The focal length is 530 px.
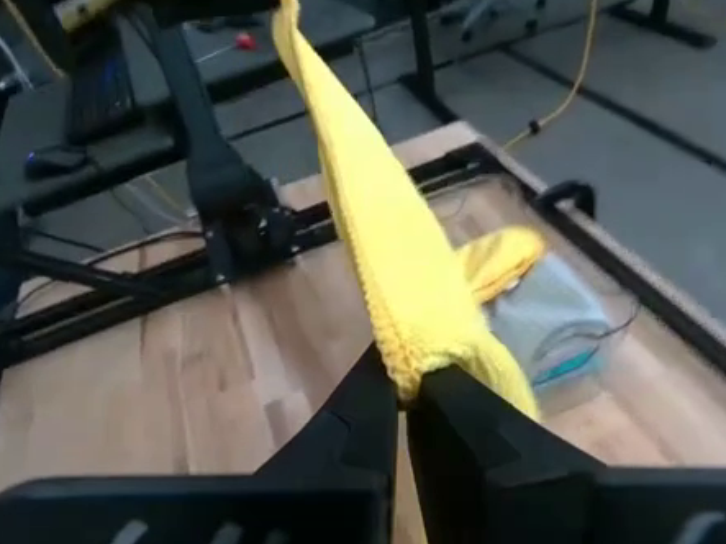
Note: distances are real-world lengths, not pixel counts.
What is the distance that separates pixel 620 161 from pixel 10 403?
2.433m

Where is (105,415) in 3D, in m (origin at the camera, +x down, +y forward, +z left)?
(0.161, 0.589, 0.289)

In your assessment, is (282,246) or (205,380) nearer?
(205,380)

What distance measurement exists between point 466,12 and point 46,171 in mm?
3509

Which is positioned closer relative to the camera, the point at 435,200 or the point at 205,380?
the point at 205,380

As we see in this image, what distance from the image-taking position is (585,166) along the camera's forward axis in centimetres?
238.5

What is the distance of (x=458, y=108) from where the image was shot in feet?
9.663

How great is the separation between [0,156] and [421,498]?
121.1cm

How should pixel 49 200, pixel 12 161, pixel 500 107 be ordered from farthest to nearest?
pixel 500 107
pixel 12 161
pixel 49 200

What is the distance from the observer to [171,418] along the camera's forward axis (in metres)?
0.568

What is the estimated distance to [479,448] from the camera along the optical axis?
6.4cm

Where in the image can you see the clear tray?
[559,328]

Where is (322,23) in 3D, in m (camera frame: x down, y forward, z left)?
(-0.482, 1.031, 0.080)

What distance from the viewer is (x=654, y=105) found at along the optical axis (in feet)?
8.727

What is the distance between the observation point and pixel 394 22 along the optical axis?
3719 millimetres

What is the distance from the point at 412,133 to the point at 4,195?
2.205m

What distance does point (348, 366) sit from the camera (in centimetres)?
57.8

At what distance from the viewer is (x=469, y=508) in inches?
2.51
